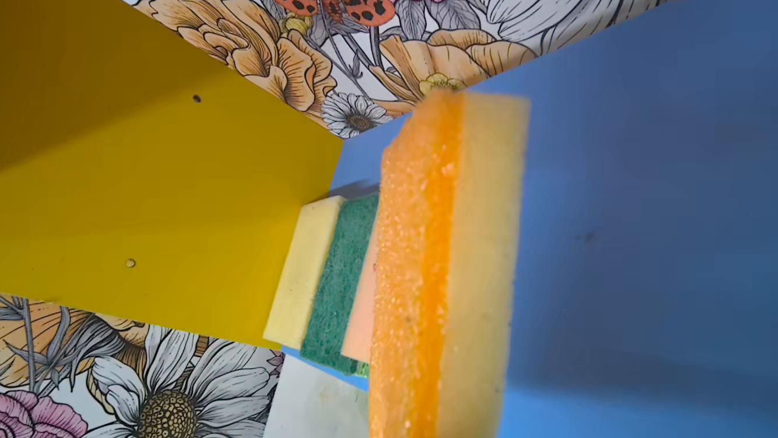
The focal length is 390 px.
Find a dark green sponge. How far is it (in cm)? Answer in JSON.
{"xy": [334, 296], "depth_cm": 27.4}
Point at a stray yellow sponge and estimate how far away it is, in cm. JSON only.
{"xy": [311, 241], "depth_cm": 32.7}
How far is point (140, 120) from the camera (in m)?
0.285
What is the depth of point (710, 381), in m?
0.124
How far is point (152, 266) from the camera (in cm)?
28.8
